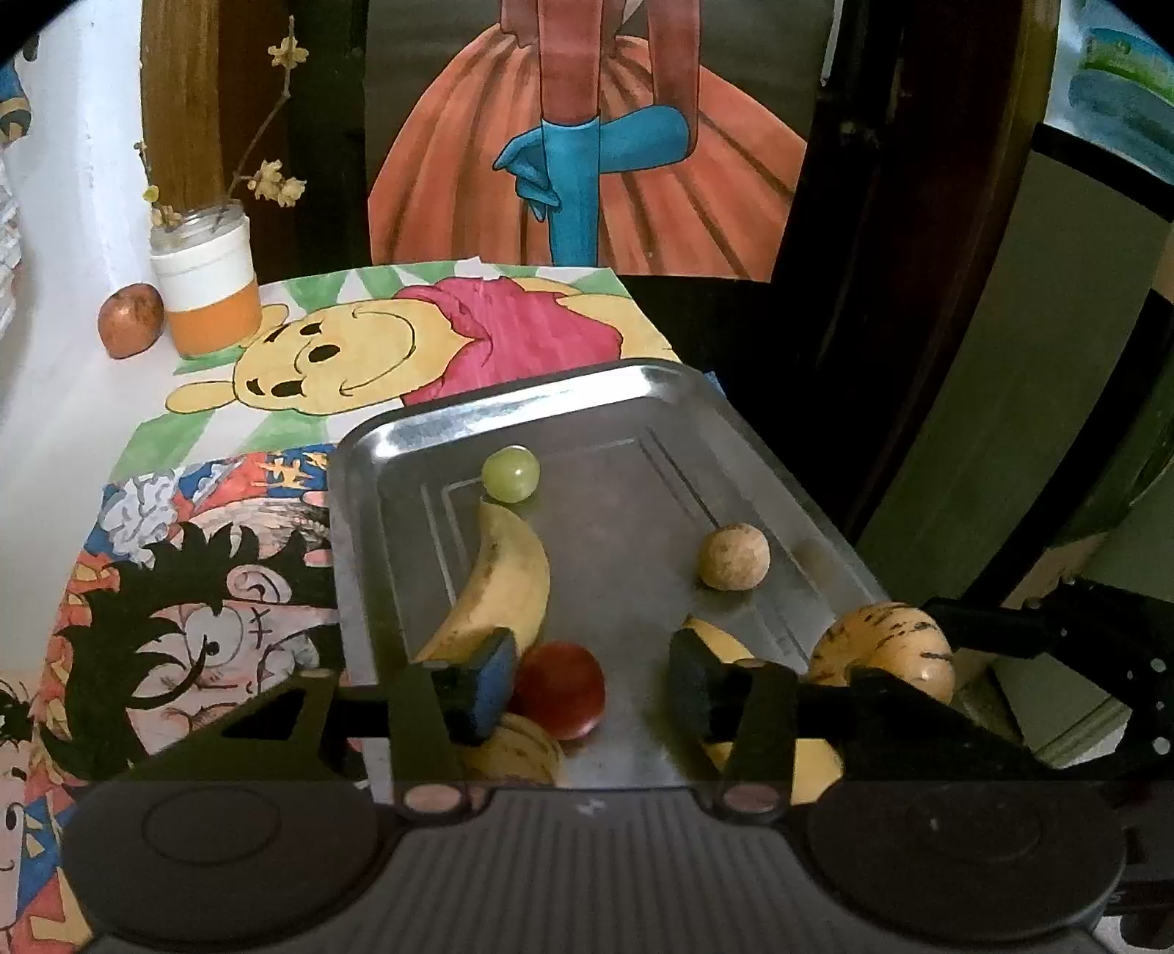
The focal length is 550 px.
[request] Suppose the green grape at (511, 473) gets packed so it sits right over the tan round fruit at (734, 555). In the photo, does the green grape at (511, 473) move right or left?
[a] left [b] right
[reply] b
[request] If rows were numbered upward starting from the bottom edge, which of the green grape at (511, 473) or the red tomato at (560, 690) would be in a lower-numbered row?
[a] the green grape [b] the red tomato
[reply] b
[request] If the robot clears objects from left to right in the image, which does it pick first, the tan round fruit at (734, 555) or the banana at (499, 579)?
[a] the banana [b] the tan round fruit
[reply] a
